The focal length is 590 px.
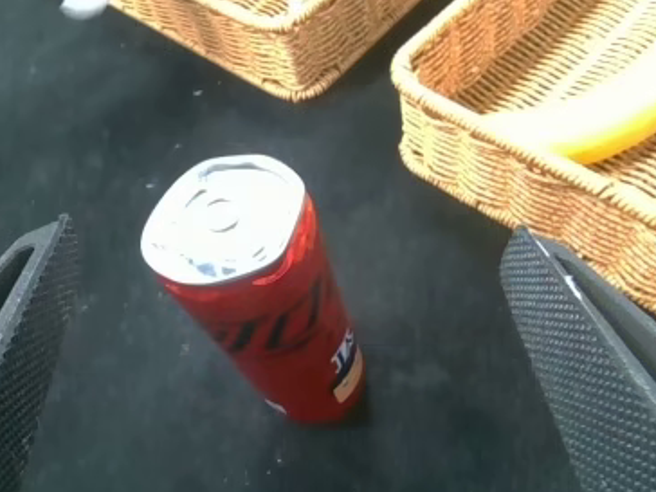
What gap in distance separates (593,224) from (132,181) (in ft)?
0.970

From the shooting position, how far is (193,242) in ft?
0.618

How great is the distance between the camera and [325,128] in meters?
0.408

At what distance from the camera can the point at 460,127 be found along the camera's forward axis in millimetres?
309

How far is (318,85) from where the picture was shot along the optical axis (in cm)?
42.5

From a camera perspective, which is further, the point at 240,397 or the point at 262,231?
the point at 240,397

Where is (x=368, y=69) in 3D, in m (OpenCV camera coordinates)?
(0.027, -0.126, 0.432)

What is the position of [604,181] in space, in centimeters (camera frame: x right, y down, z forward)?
(11.5, -2.7, 26.6)

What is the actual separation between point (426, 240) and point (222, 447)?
16.1cm

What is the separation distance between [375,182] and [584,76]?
14.1 centimetres

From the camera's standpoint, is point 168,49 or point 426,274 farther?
point 168,49

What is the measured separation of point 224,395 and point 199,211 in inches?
5.94

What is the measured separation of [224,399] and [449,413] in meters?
0.116

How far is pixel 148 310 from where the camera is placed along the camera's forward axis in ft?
1.152

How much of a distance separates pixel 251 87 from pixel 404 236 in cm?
18.2

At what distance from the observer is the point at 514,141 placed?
0.289 metres

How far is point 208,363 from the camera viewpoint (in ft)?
1.066

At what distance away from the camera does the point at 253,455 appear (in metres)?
0.292

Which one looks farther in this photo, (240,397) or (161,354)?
(161,354)

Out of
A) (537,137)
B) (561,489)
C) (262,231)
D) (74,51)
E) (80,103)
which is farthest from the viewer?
(74,51)

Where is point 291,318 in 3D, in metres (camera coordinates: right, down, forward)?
(-0.014, 0.026, 0.208)

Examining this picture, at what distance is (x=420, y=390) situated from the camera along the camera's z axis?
0.976 feet

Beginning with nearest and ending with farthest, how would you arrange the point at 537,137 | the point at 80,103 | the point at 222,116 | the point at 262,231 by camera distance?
the point at 262,231
the point at 537,137
the point at 222,116
the point at 80,103
